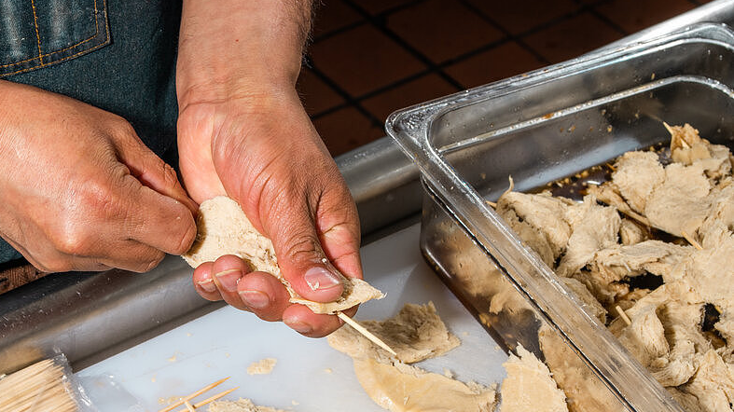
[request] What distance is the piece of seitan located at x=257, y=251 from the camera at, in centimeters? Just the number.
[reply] 76.9
